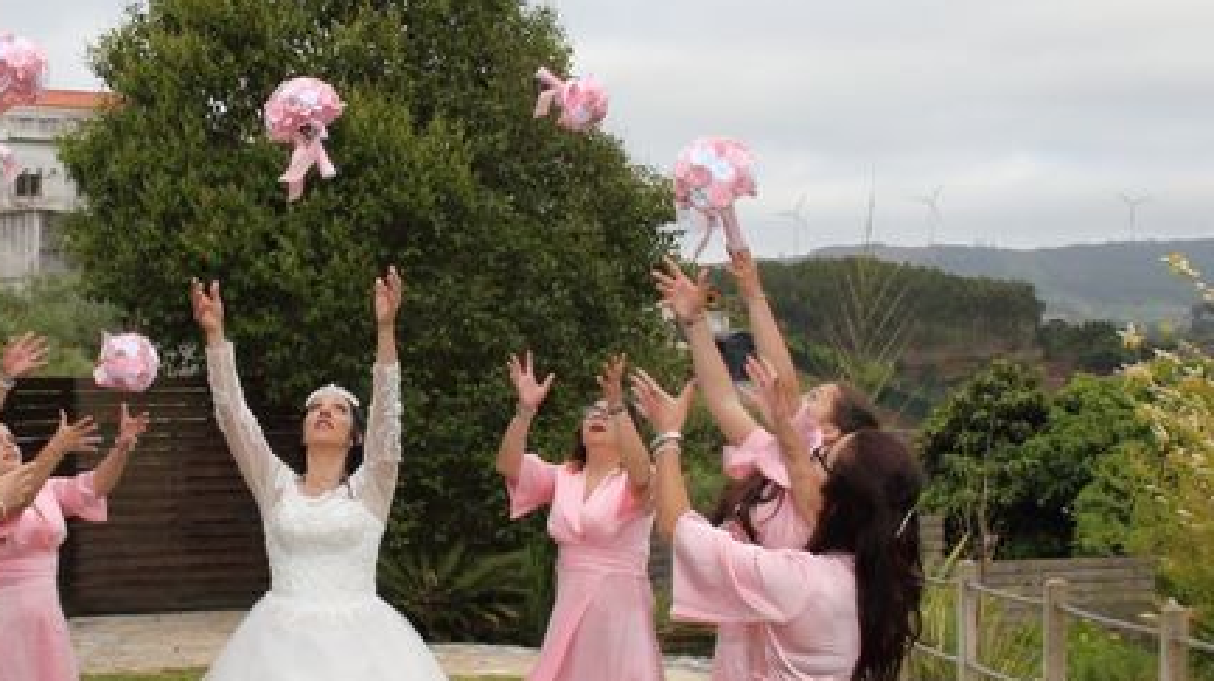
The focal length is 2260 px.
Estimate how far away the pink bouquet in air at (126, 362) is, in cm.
1034.4
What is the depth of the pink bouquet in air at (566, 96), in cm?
913.3
